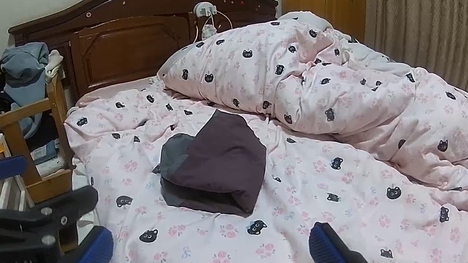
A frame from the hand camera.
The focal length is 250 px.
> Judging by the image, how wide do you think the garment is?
about 21 cm
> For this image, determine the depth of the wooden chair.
about 56 cm
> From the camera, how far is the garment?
about 42 cm
